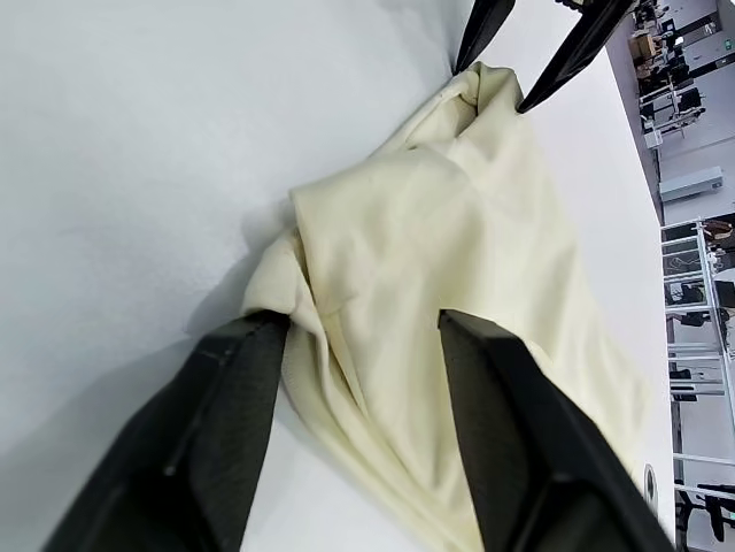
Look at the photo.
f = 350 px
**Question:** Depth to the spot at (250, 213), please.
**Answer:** 10.2 cm

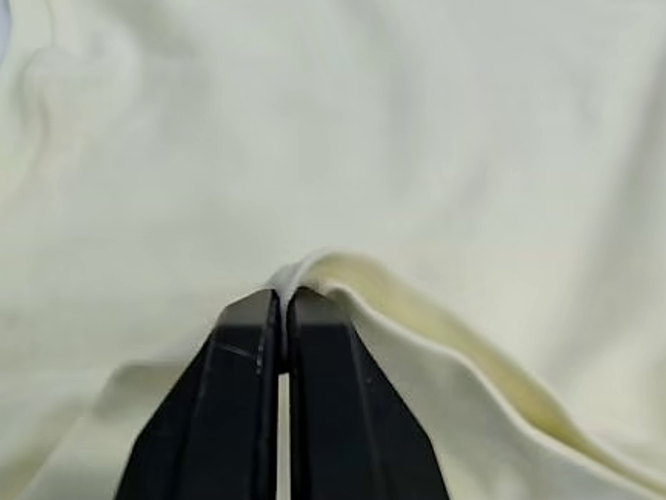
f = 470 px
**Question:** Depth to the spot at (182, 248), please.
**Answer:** 14.6 cm

